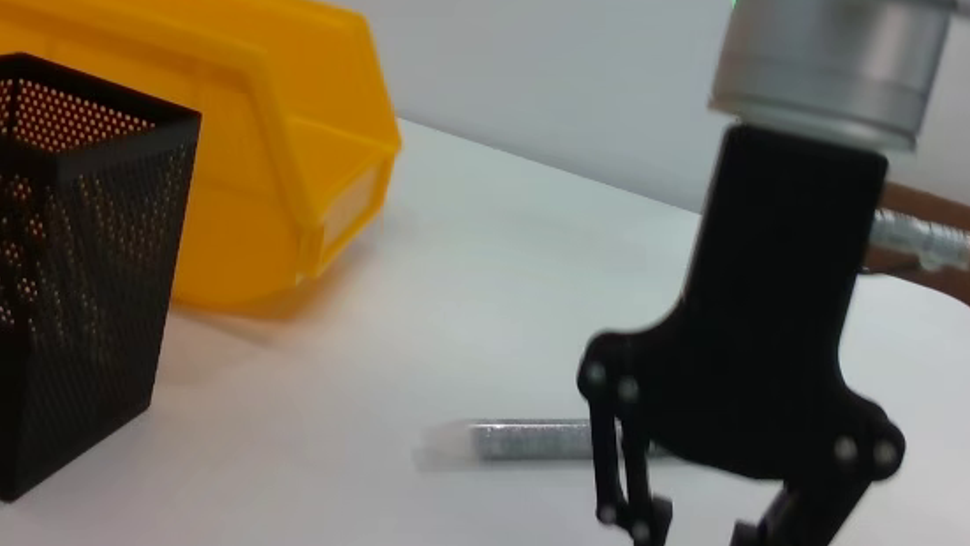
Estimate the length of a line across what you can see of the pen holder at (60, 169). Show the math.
True size ≈ 12.8 cm
Opposite edges: (64, 67), (64, 464)
Apparent size = 464 - 67 = 397 px
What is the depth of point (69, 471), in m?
0.337
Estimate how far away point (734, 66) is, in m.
0.277
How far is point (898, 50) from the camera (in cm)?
26.1
